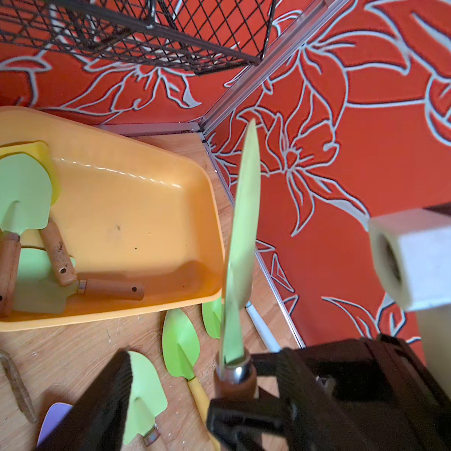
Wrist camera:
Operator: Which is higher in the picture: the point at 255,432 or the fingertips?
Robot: the fingertips
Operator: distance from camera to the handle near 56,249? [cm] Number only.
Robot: 32.1
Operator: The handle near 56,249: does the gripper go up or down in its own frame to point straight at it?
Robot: down
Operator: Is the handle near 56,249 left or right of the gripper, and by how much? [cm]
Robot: left 18.5
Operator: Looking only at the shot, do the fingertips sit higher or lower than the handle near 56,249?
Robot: lower
